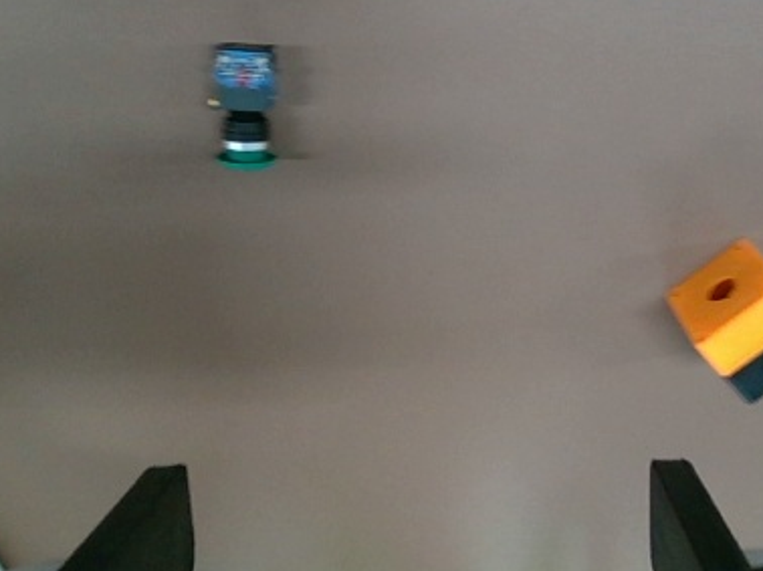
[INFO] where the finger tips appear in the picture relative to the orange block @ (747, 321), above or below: below
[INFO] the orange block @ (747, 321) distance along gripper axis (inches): 13.5
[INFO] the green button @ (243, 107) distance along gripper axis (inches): 13.4
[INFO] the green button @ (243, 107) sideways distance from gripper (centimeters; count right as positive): -13.1
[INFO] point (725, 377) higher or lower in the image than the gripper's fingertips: higher
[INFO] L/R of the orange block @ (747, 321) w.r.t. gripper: right
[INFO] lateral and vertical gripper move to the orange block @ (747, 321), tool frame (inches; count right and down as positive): [7.7, 2.6]
